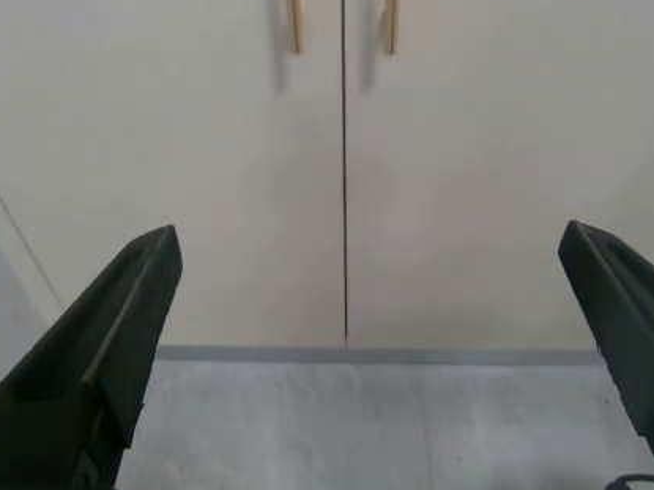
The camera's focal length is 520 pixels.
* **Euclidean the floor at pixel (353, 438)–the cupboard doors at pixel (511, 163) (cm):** 47.9
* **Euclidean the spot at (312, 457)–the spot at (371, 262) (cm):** 33.0
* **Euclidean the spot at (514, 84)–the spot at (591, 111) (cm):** 8.7
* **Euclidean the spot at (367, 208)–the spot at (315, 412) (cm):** 39.1
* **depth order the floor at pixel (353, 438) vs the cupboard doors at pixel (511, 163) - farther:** floor
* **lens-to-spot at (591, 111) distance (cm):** 50.5
